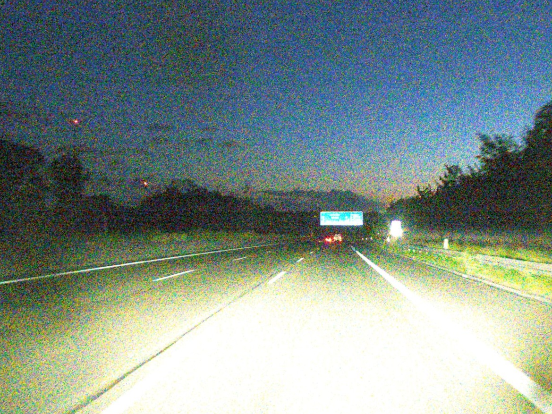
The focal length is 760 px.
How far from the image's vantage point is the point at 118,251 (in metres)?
37.2

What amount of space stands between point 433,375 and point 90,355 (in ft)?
13.4

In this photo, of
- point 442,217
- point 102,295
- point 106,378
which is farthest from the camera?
point 442,217

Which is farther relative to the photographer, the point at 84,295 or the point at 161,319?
the point at 84,295

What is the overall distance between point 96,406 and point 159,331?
4.95 metres

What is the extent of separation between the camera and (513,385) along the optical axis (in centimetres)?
747

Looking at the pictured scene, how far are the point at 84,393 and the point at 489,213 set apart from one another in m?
34.9

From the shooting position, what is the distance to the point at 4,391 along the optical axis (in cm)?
731

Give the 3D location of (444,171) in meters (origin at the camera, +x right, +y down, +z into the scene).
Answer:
(13.26, -2.67, 59.44)

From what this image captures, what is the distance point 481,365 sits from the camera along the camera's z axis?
8.79m

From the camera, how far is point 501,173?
37039mm

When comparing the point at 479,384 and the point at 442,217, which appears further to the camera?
the point at 442,217

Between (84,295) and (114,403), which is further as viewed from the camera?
(84,295)

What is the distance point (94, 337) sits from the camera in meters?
11.0

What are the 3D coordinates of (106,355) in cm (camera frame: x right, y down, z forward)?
(-205, 172, 942)

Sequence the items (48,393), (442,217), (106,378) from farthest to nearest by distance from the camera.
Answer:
1. (442,217)
2. (106,378)
3. (48,393)

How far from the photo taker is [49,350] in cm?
973

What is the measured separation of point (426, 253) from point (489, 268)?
63.5 ft

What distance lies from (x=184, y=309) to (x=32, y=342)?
15.4ft

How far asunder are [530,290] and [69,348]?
1334 centimetres

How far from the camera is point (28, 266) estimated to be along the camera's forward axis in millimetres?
26077

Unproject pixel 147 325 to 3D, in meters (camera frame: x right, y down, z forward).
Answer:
(-2.04, 1.81, 12.41)

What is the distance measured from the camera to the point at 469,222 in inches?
1803
